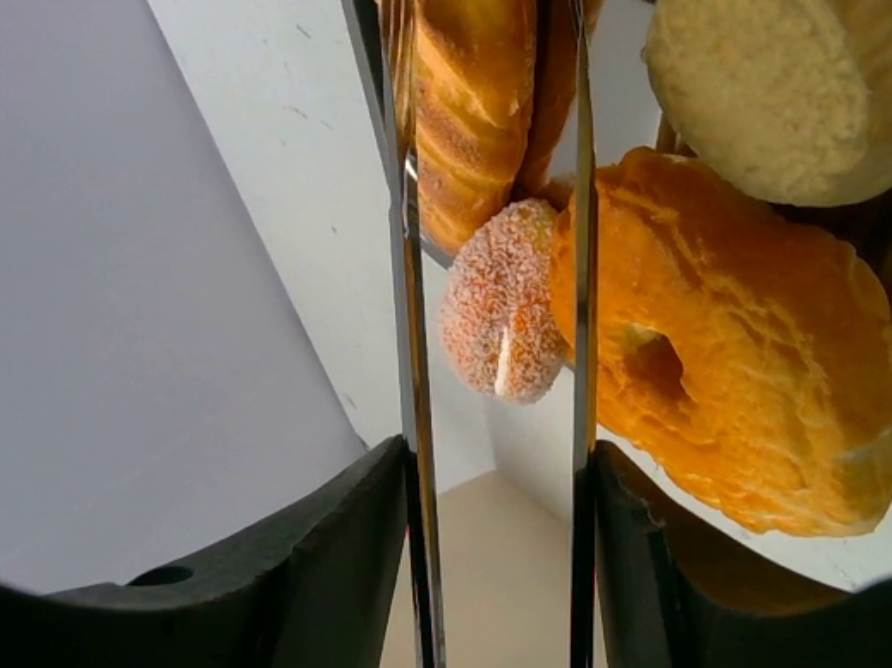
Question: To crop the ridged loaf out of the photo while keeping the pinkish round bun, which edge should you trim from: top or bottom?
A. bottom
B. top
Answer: B.

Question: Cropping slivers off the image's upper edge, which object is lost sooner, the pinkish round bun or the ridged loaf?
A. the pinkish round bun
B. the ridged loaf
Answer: B.

